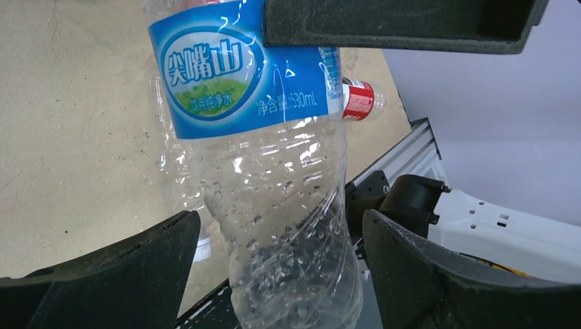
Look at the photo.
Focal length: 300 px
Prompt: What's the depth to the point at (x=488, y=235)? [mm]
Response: 307

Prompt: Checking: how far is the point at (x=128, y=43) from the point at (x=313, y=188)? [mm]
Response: 311

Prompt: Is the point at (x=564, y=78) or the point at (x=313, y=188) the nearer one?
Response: point at (x=313, y=188)

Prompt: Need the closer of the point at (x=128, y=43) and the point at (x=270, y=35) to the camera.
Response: point at (x=270, y=35)

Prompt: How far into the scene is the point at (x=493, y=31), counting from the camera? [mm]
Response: 92

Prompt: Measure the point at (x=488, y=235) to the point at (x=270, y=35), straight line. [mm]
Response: 325

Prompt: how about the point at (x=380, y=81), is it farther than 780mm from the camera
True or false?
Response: false

